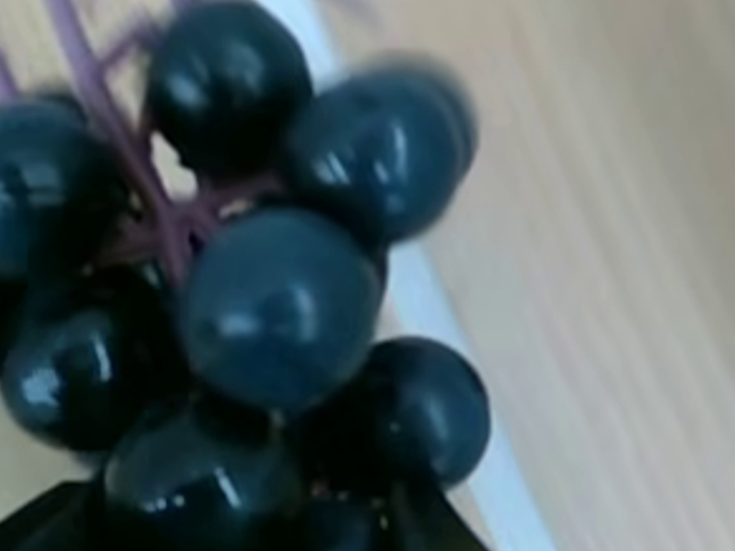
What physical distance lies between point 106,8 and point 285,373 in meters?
0.14

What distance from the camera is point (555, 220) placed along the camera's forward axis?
0.23 m

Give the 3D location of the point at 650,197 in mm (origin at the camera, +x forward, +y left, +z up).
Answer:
(231, -67, 19)

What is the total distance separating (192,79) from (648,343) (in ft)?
0.47

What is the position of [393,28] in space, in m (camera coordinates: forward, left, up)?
(0.228, -0.006, 0.058)

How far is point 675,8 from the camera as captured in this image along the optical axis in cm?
24.2

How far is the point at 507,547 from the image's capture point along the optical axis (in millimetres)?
209

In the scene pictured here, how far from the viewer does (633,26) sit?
0.785 feet

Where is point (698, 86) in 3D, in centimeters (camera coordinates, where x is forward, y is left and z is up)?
(23.9, -8.1, 4.6)

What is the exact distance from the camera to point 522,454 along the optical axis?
0.701 feet

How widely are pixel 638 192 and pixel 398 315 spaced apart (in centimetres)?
6.5

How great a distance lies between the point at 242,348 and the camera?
0.10 m

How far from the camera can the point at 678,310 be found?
0.23 meters

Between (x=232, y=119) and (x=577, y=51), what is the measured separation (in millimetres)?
142

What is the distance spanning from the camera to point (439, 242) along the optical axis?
0.22 meters

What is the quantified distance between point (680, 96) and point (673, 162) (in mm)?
17

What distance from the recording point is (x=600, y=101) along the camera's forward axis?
234mm
